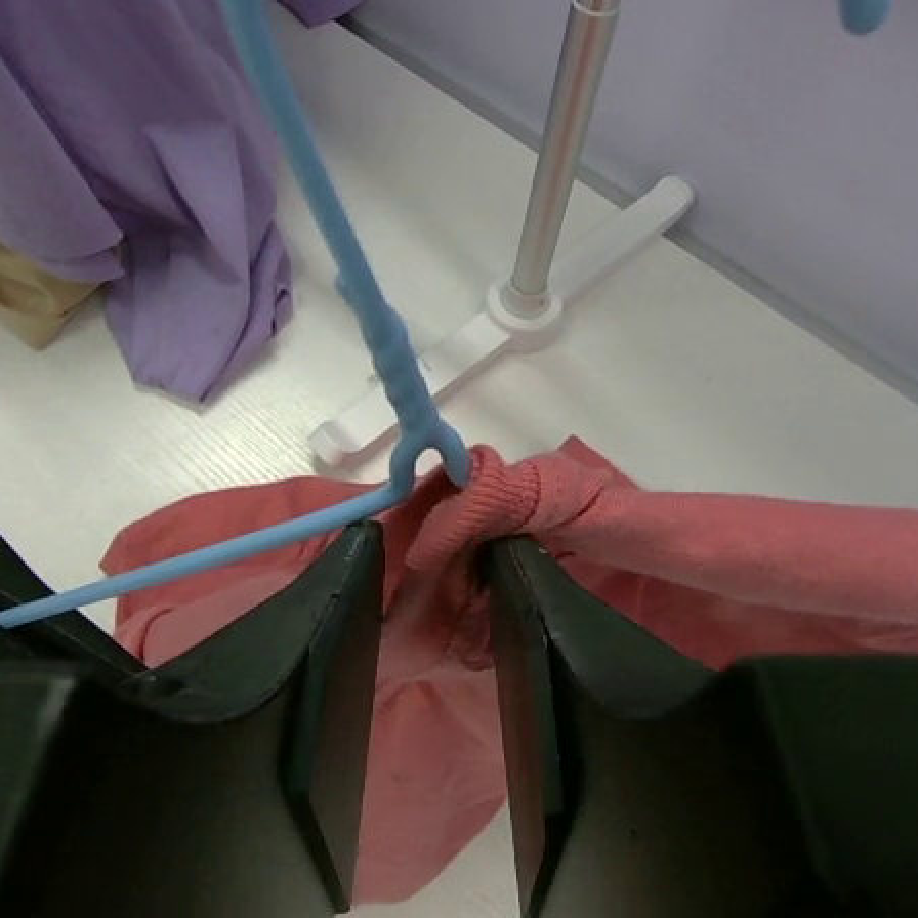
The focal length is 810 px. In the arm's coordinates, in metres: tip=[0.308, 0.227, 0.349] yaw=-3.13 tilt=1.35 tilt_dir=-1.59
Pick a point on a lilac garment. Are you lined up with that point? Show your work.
Lilac garment: at (78, 117)
Going straight down, the gripper lands at: (433, 535)
Gap right in the picture ≈ -0.191 m
Gap up in the picture ≈ 0.331 m
Picture right, in the arm's axes = (cos(yaw), sin(yaw)) = (cos(-3.13), sin(-3.13)) = (-1.000, -0.012)
Picture up, in the arm's axes = (-sin(yaw), cos(yaw)) = (0.012, -1.000)
Move = gap right × picture right + gap up × picture up = -0.191 × (-1.000, -0.012) + 0.331 × (0.012, -1.000) = (0.195, -0.329) m
Goal = tip + move = (0.308, 0.227) + (0.195, -0.329) = (0.503, -0.102) m
Length of the move = √(0.195² + (-0.329)²) = 0.382 m
Lined up (within 0.02 m)? 0.382 ≥ 0.02, so no
